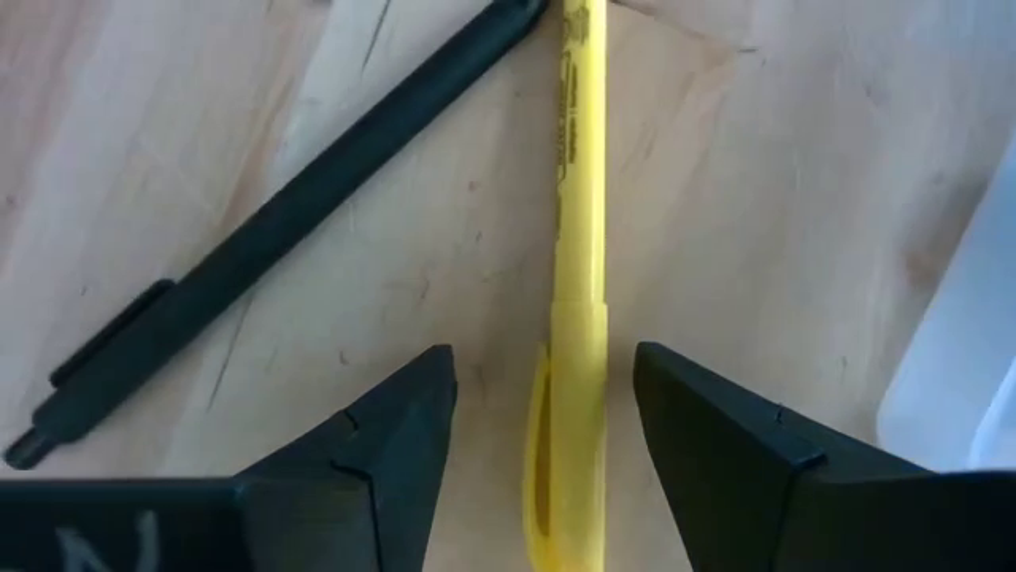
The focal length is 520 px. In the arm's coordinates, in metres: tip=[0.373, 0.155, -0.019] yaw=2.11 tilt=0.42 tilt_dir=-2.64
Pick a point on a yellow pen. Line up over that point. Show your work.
Yellow pen: pixel (575, 270)
Going straight down, the gripper lands at: (558, 374)
Error right in the image ~ 0.002 m
Error up in the image ~ 0.021 m
Image right, in the arm's axes = (cos(yaw), sin(yaw)) = (cos(2.11), sin(2.11)) = (-0.513, 0.858)
Image up, in the arm's axes = (-sin(yaw), cos(yaw)) = (-0.858, -0.513)
Move = error right * image right + error up * image up = 0.002 * (-0.513, 0.858) + 0.021 * (-0.858, -0.513) = (-0.019, -0.009) m
Target = tip + move = (0.373, 0.155) + (-0.019, -0.009) = (0.354, 0.146) m
Distance to move = sqrt((-0.019)**2 + (-0.009)**2) = 0.021 m
Lined up before moving (within 0.02 m)? 0.021 >= 0.02, so no
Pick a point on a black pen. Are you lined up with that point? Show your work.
Black pen: pixel (270, 223)
Going straight down, the gripper lands at: (558, 374)
Error right in the image ~ -0.053 m
Error up in the image ~ 0.028 m
Image right, in the arm's axes = (cos(yaw), sin(yaw)) = (cos(2.11), sin(2.11)) = (-0.513, 0.858)
Image up, in the arm's axes = (-sin(yaw), cos(yaw)) = (-0.858, -0.513)
Move = error right * image right + error up * image up = -0.053 * (-0.513, 0.858) + 0.028 * (-0.858, -0.513) = (0.003, -0.060) m
Target = tip + move = (0.373, 0.155) + (0.003, -0.060) = (0.376, 0.095) m
Distance to move = sqrt(0.003**2 + (-0.060)**2) = 0.060 m
Lined up (within 0.02 m)? 0.060 >= 0.02, so no
